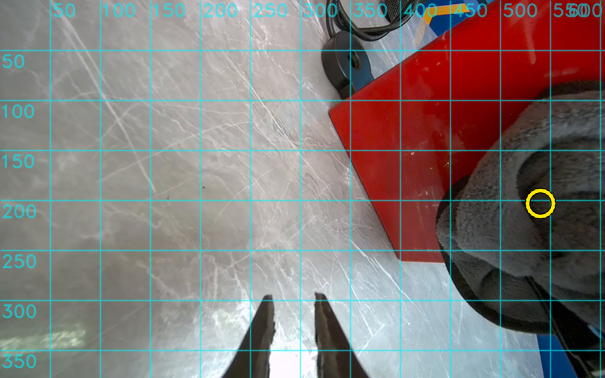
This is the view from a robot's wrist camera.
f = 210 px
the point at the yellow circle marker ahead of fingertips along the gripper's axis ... 32mm
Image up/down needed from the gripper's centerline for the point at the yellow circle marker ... up
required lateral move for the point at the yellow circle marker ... right
